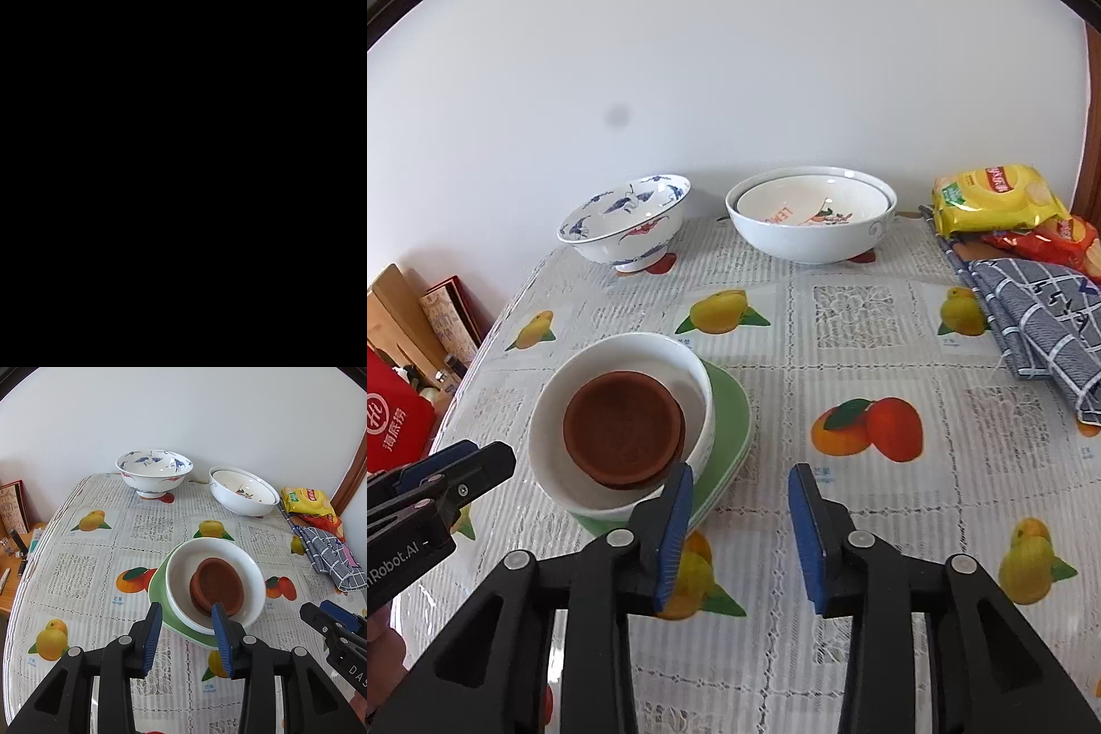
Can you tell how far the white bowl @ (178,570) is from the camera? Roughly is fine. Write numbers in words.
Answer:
twenty centimetres
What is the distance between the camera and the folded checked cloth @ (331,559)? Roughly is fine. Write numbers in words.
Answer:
thirty centimetres
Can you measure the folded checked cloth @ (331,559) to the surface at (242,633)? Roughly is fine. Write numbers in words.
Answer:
thirty-nine centimetres
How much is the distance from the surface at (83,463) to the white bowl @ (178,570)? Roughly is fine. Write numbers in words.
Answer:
forty-nine centimetres
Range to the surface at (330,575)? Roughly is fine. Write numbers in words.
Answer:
thirty-one centimetres
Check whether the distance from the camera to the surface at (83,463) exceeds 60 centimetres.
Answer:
no
